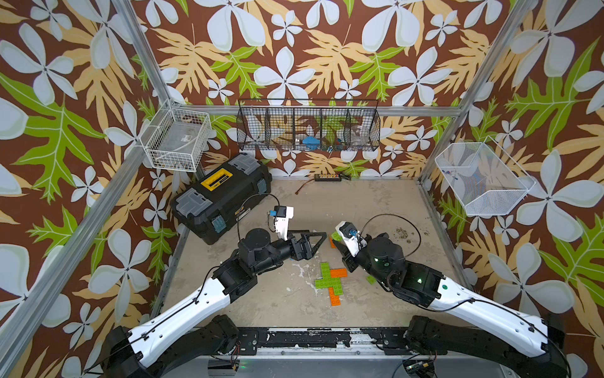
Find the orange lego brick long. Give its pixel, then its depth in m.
(335, 300), 0.842 m
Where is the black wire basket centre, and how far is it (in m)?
(284, 124), 1.004 m
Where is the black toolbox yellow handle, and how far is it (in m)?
(205, 209), 0.884 m
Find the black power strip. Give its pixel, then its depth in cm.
(317, 178), 122.6 cm
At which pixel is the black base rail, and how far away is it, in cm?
(391, 341), 75.8 cm
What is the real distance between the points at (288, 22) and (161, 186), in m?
0.743
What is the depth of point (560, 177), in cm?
58.8
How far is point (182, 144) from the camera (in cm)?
85.1
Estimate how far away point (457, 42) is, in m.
0.776
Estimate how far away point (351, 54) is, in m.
0.798
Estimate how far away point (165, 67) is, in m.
0.837
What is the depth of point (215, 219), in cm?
90.3
